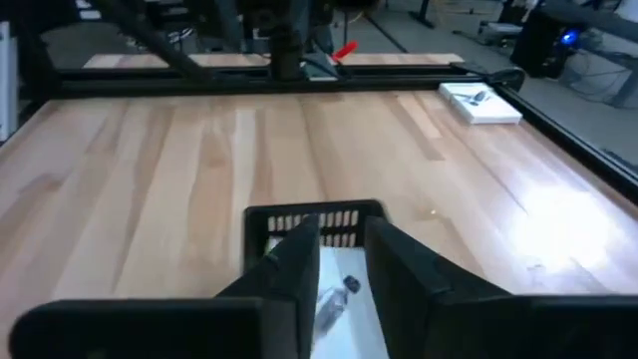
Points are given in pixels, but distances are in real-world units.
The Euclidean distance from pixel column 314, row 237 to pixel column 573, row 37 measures 359 cm.
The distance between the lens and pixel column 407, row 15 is 403 cm.
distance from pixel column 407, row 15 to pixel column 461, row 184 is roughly 428 cm
